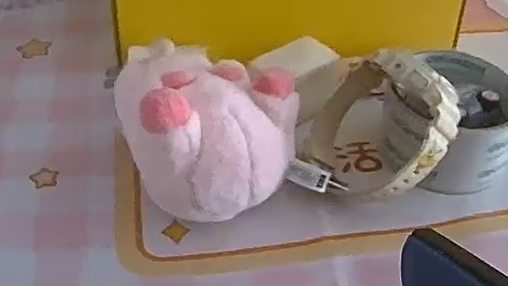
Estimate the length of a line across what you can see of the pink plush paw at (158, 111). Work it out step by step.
True size ≈ 2.3 cm
Opposite edges: (140, 115), (190, 104)
Apparent size = sqrt((190 - 140)^2 + (115 - 104)^2) = 51 px
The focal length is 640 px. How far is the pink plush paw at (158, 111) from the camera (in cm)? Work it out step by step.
Depth = focal length * true size / apparent size = 640 * 2.3 / 51 = 28.9 cm
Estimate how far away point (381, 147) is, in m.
0.334
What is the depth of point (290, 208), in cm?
32.0
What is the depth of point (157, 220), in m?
0.315
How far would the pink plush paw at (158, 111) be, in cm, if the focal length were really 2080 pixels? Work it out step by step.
Depth = focal length * true size / apparent size = 2080 * 2.3 / 51 = 93.8 cm
